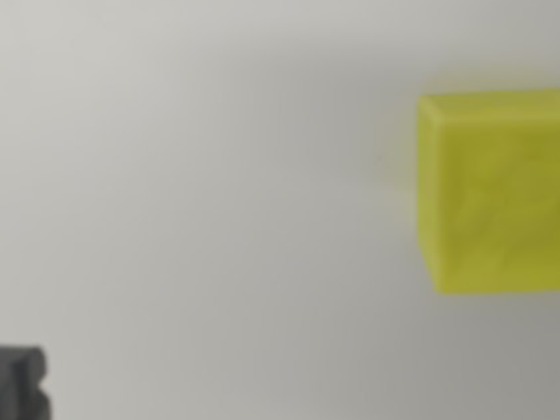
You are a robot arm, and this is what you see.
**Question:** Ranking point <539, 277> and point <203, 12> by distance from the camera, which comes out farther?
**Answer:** Looks like point <203, 12>.

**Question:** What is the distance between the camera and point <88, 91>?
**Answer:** Depth: 24.8 cm.

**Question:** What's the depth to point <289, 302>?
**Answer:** 26.8 cm, roughly.

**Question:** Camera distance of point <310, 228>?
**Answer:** Point <310, 228> sits about 25.8 cm away.

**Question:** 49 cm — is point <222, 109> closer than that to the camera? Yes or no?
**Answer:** Yes.

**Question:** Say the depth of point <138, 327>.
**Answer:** About 27.5 cm.

